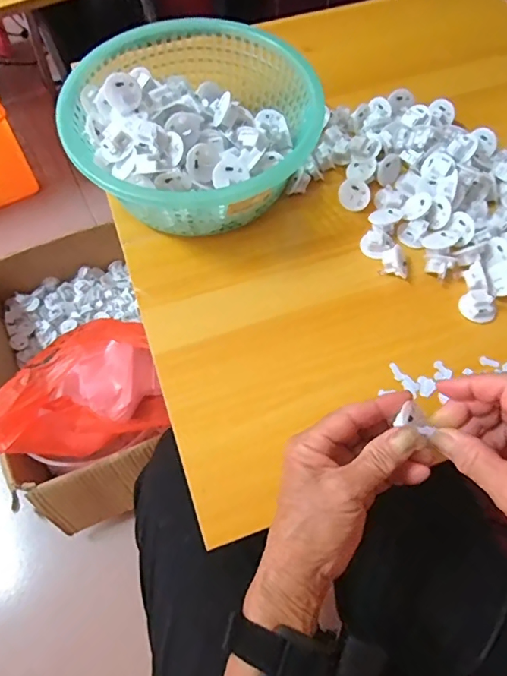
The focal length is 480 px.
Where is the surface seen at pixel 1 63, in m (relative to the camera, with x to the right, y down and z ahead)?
(-0.720, -0.783, 1.374)

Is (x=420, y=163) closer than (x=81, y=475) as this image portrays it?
Yes

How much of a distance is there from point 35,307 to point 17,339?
7.1 centimetres

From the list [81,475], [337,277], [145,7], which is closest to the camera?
[337,277]

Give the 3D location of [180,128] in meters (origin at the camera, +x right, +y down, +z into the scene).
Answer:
(-0.067, -0.192, 0.441)

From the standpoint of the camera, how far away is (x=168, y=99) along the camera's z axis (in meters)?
0.450

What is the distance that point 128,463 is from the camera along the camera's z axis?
2.400ft

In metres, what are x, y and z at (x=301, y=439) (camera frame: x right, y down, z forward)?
(0.033, 0.070, 0.330)

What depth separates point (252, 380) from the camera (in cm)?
41.2

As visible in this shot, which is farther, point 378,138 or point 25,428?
point 25,428

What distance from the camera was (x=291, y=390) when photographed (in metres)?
0.413

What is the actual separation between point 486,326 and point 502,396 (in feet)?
0.560

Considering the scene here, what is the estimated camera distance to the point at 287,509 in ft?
1.014

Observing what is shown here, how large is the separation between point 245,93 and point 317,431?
0.399 metres

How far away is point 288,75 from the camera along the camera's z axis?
489mm

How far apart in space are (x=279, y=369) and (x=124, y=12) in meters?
1.076

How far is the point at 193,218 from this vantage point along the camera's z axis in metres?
0.439

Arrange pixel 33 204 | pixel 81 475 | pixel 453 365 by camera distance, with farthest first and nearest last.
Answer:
pixel 33 204 > pixel 81 475 > pixel 453 365

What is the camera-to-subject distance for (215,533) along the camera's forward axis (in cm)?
36.7

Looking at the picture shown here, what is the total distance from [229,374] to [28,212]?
1026 mm

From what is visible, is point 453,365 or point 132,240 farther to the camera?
point 132,240

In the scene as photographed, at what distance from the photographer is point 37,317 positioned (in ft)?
3.104

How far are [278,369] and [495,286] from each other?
21.8 cm
